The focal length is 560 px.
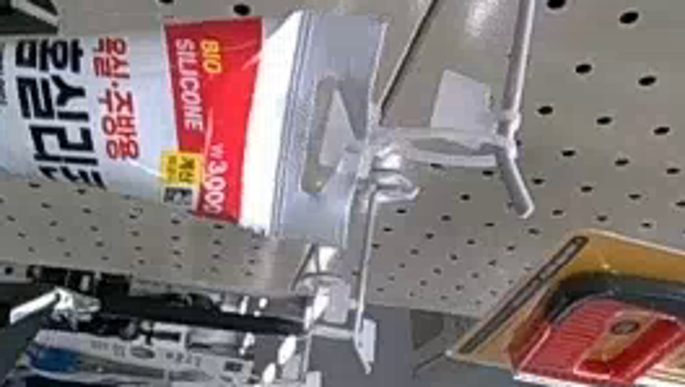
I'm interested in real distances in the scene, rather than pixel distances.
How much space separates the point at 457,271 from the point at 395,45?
25.3 cm

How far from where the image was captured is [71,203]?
375mm

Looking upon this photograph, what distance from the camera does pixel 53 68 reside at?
103 millimetres

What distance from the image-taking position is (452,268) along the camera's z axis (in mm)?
435

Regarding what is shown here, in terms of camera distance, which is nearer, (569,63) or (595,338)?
(569,63)

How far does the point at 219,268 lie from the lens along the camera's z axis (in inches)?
18.27

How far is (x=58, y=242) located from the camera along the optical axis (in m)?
0.429

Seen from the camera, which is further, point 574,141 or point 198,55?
point 574,141

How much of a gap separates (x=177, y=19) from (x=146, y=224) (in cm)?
22.2

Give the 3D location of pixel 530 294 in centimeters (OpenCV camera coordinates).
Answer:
(9.2, 4.9, 28.7)

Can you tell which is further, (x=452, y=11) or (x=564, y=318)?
(x=564, y=318)

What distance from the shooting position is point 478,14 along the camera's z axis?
0.210 meters

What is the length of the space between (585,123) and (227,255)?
10.86 inches

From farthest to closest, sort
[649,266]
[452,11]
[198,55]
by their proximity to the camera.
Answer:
[649,266], [452,11], [198,55]

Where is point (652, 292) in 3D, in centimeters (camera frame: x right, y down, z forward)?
(13.9, 4.4, 26.8)

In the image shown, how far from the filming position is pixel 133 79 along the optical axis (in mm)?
104

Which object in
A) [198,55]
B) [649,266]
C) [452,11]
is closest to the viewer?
[198,55]

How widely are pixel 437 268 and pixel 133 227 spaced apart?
22.9 centimetres

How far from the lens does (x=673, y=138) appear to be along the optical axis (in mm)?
277

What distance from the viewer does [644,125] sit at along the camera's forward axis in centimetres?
27.0

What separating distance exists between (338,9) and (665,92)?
14.6cm

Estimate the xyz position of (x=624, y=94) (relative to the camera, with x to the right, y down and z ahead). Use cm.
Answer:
(12.1, -4.3, 25.0)

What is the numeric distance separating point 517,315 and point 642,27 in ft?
0.519
